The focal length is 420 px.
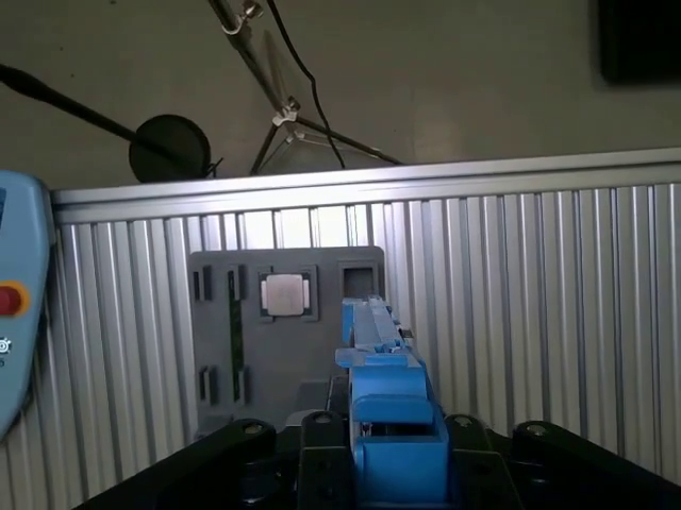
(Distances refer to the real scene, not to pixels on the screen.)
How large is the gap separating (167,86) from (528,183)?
3.814 ft

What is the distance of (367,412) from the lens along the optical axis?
99mm

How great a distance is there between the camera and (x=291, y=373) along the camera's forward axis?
446mm

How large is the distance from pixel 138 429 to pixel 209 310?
0.523 feet

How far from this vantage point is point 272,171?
1.165 metres

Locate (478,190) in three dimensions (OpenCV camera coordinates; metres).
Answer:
(0.144, -0.071, 0.441)

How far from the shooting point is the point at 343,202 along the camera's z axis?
1.452 feet

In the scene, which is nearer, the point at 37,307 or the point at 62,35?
the point at 37,307

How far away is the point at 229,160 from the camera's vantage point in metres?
1.250

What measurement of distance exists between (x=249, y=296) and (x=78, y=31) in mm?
1276

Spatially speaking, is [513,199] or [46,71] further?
[46,71]

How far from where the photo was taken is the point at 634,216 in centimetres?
44.2

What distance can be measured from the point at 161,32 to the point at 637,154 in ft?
4.248

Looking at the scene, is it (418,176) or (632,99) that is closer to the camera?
(418,176)

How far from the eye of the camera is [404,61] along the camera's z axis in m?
1.235

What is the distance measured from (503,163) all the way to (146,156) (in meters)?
1.098

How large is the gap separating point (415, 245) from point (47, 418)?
0.449 metres

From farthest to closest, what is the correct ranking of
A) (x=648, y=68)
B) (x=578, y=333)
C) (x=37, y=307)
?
(x=648, y=68) > (x=578, y=333) > (x=37, y=307)

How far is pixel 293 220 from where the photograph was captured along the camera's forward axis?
44.5cm

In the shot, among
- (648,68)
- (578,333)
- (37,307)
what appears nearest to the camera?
(37,307)

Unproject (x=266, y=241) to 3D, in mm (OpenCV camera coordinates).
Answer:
(-81, -17, 446)

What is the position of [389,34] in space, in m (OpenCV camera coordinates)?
(0.141, -0.664, 1.231)

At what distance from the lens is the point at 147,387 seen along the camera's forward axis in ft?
1.498
